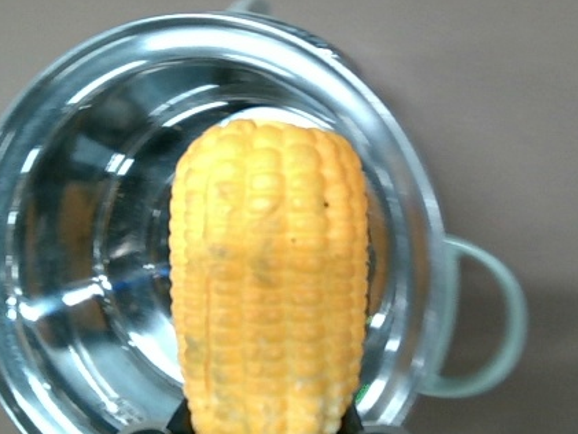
distance between the corn at (267,316) and the open pot at (45,290) (cm): 22.4
depth reading for the corn at (267,316) (cm): 11.5
distance between the surface at (2,188) and the surface at (494,197) (cm): 28.6
the open pot at (45,290) camera distance (cm): 29.8
the surface at (494,197) z distance from camera (cm): 34.0
the surface at (107,361) camera distance (cm): 31.8
depth of the surface at (73,43) (cm): 40.9
the surface at (411,41) z-depth (cm): 35.0
